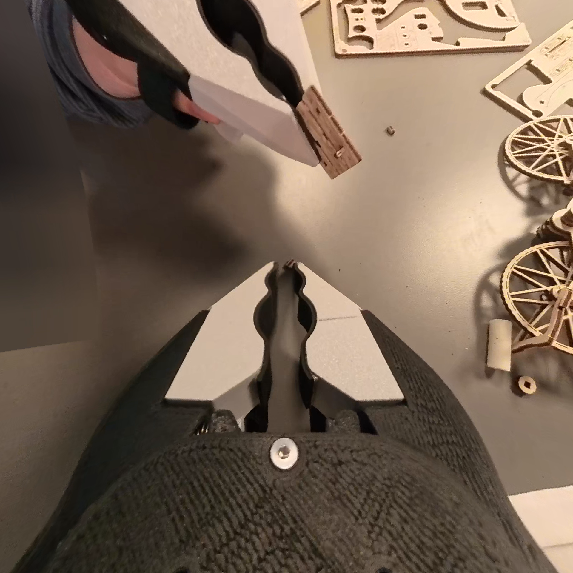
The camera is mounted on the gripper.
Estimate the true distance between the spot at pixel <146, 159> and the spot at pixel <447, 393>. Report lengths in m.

roughly 0.229 m

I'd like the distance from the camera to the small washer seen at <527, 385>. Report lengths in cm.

roughly 13.1 cm

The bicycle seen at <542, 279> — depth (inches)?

roughly 5.6 in

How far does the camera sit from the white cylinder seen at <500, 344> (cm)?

roughly 13.1 cm

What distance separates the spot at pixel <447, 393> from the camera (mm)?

roughly 66 mm

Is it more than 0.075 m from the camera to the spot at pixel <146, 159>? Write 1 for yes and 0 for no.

1

